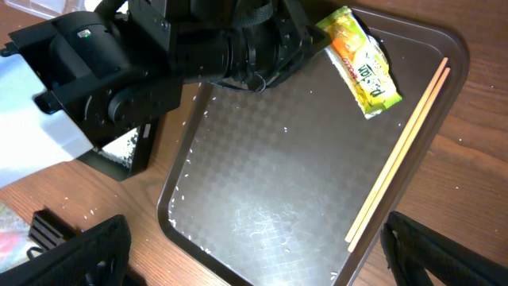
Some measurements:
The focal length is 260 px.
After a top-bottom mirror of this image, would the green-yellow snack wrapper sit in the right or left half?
right

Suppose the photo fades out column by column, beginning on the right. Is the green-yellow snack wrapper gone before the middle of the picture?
yes

